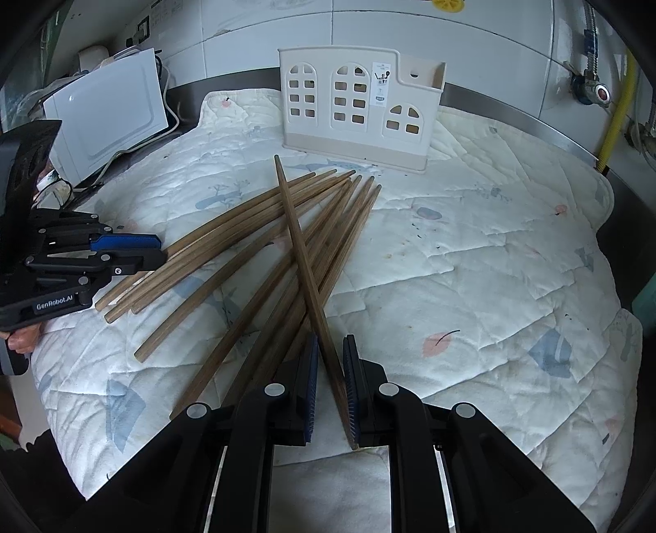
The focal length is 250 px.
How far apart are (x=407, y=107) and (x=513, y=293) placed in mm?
206

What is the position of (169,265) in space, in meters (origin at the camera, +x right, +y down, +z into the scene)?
(-0.117, -0.010, 0.162)

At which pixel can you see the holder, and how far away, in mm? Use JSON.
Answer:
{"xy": [356, 110], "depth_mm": 230}

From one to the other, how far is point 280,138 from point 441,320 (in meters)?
0.33

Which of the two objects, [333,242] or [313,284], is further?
[333,242]

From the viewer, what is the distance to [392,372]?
4.66 inches

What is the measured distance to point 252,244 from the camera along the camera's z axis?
0.570 feet

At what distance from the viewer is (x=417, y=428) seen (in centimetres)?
5.8

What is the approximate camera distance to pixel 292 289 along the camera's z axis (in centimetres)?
15.1

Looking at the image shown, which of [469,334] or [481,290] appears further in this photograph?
[481,290]

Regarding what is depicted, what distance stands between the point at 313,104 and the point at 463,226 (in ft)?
0.70

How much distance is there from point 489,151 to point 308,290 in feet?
1.01

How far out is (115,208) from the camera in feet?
0.75

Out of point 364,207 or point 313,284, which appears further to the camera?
point 364,207

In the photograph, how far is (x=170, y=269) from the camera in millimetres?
158

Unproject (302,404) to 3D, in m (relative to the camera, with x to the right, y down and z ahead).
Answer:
(-0.008, 0.040, 0.073)

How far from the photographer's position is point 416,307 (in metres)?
0.14

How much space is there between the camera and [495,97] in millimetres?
220

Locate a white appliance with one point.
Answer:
[107,110]
